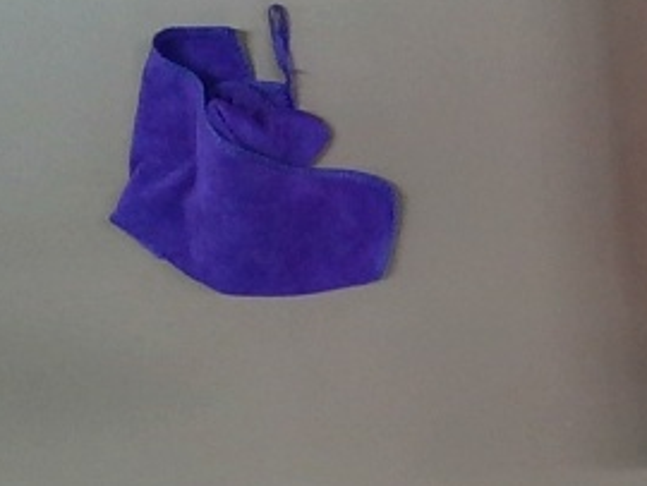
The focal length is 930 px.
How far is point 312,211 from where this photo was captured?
0.58m

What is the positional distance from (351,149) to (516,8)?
0.13 metres

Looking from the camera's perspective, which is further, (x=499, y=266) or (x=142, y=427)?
(x=142, y=427)

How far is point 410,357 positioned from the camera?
607mm

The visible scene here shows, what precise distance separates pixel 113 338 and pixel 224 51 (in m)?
0.21

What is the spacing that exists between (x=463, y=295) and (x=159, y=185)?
20.2 centimetres

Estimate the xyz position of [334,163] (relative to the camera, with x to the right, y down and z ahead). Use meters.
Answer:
(0.008, -0.049, 0.584)

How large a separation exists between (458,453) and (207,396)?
174 millimetres

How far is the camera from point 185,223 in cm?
59.7

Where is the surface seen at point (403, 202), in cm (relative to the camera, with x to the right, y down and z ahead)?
(5.1, -2.6, 58.3)

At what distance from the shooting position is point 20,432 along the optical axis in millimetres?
669

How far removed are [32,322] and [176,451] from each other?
5.07 inches

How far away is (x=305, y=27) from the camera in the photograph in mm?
566

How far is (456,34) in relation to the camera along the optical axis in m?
0.55

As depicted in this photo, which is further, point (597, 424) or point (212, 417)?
point (212, 417)

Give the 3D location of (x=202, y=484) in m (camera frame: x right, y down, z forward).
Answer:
(-0.082, 0.168, 0.656)

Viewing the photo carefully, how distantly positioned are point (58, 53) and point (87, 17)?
0.03m

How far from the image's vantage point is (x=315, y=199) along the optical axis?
57.9 centimetres

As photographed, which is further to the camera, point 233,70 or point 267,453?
point 267,453

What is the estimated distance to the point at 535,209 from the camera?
1.864 ft

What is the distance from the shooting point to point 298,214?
0.58 meters
